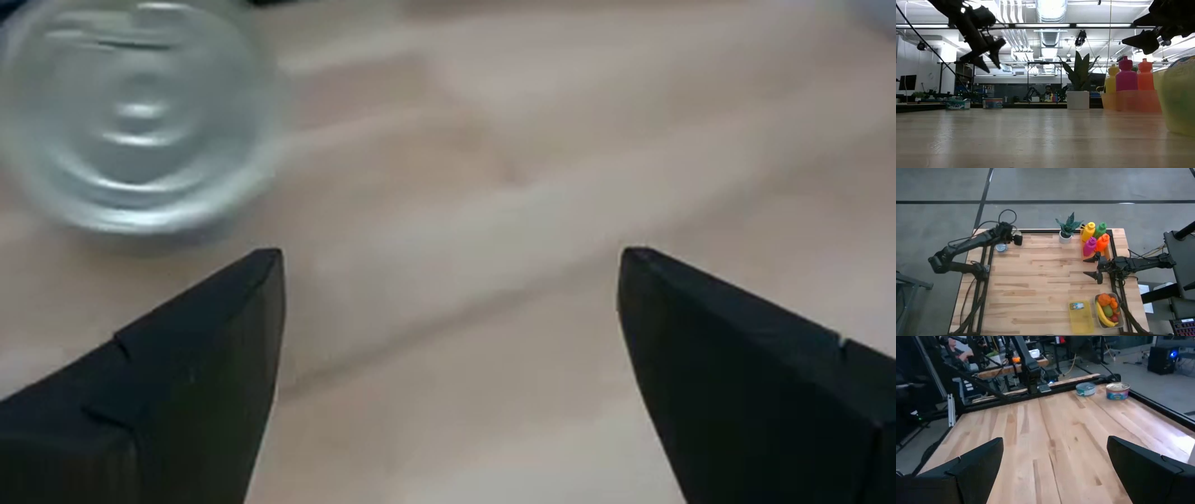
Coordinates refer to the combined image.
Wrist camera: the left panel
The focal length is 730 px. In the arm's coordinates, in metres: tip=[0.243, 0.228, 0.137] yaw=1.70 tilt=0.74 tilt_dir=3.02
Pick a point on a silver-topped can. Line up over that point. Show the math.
Silver-topped can: at (135, 131)
Going straight down, the gripper lands at: (329, 358)
Error right in the picture ≈ -0.065 m
Error up in the picture ≈ 0.061 m
Picture right, in the arm's axes = (cos(yaw), sin(yaw)) = (cos(1.70), sin(1.70)) = (-0.129, 0.992)
Picture up, in the arm's axes = (-sin(yaw), cos(yaw)) = (-0.992, -0.129)
Move = error right × picture right + error up × picture up = -0.065 × (-0.129, 0.992) + 0.061 × (-0.992, -0.129) = (-0.052, -0.072) m
Goal = tip + move = (0.243, 0.228) + (-0.052, -0.072) = (0.191, 0.156) m
Length of the move = √((-0.052)² + (-0.072)²) = 0.089 m
Lined up to begin with (within 0.02 m)? 0.089 ≥ 0.02, so no
